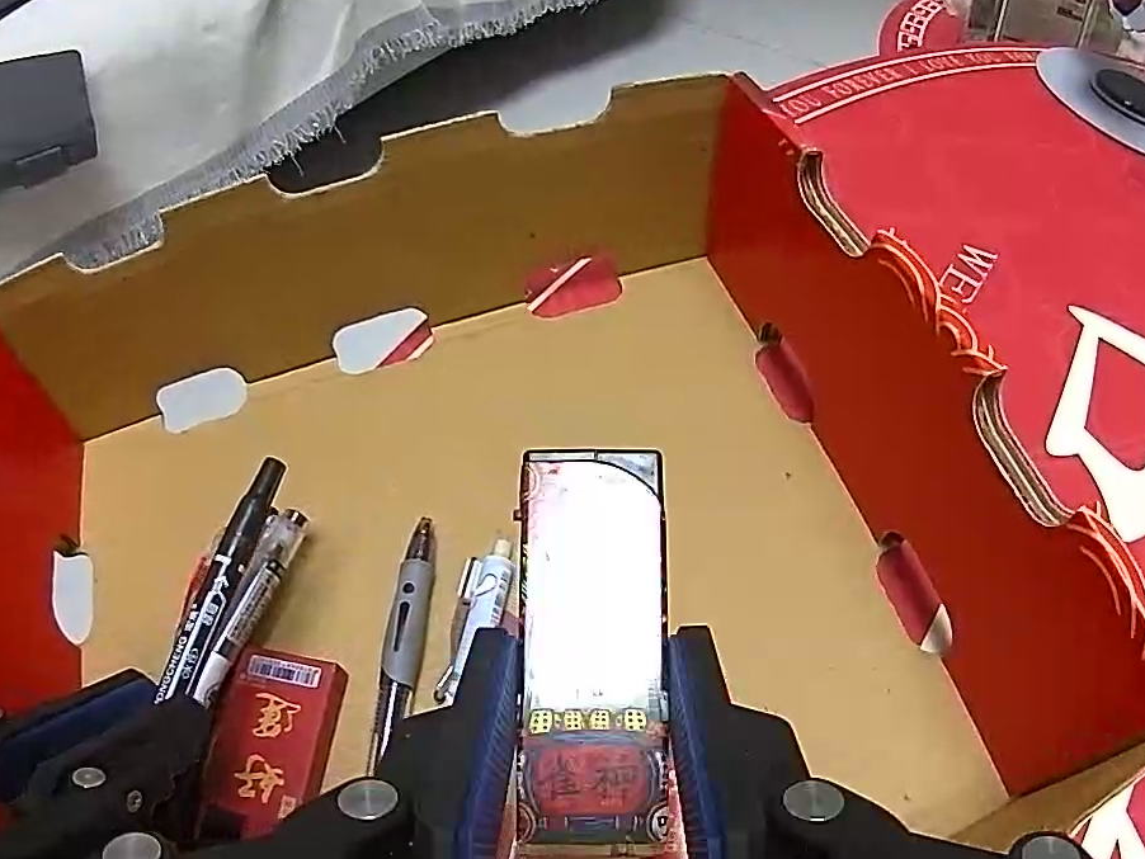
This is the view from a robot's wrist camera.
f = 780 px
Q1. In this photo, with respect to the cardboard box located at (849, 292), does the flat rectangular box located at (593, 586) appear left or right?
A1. Left.

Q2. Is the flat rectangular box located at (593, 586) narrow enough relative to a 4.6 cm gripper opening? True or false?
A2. True.

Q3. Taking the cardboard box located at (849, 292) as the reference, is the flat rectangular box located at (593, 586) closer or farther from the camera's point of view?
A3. Closer.

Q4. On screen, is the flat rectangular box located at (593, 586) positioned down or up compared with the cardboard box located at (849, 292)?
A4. Down.

